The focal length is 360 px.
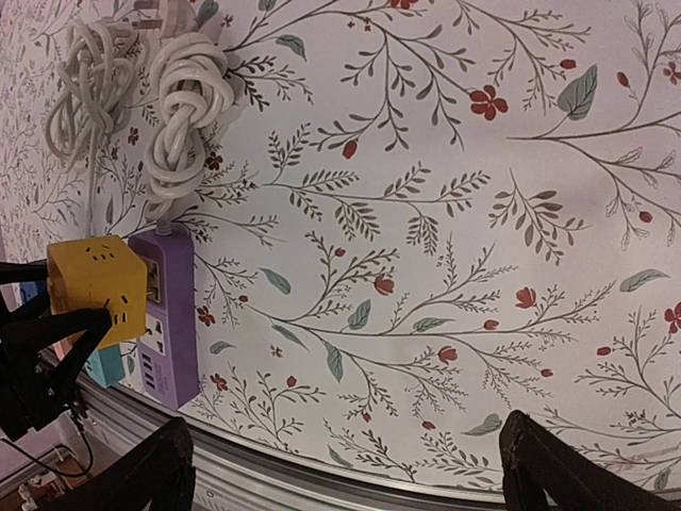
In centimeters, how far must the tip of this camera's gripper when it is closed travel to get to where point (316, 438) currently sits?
19.4

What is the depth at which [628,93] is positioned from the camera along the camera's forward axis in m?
0.13

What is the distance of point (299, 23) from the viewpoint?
0.19 metres

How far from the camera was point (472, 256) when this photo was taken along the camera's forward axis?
185 millimetres

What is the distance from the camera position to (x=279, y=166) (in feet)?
0.72

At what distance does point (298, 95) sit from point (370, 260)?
0.354ft

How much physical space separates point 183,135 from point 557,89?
21.8 centimetres

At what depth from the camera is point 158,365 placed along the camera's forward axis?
0.909 ft

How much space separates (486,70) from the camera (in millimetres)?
160

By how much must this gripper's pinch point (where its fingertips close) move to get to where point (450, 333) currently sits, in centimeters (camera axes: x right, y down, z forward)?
(6.1, -0.6, 10.7)

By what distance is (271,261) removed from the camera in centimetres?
23.8

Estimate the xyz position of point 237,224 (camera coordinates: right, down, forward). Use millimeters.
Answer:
(-72, -20, 243)

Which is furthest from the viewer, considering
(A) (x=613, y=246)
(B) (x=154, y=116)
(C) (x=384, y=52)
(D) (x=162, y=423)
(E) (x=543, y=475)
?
(D) (x=162, y=423)

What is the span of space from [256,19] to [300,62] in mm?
50

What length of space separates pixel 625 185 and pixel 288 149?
19.2cm

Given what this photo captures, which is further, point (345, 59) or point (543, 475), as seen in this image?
point (345, 59)

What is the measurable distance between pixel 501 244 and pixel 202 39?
21.9 cm

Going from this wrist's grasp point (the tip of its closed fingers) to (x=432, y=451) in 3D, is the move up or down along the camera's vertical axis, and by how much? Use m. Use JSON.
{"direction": "down", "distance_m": 0.086}

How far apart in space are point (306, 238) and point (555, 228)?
0.472ft

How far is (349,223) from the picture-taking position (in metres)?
0.21

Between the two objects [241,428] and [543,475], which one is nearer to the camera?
[543,475]

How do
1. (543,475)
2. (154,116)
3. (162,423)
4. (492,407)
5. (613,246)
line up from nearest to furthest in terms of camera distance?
1. (543,475)
2. (613,246)
3. (492,407)
4. (154,116)
5. (162,423)

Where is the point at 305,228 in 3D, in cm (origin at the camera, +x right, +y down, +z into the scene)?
(-2.2, -1.5, 22.2)

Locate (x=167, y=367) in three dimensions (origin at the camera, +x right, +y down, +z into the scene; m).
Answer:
(-0.147, 0.096, 0.272)

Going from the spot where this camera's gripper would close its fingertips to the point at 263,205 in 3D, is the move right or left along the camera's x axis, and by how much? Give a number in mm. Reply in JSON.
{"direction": "left", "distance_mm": 52}

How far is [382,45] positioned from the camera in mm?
177
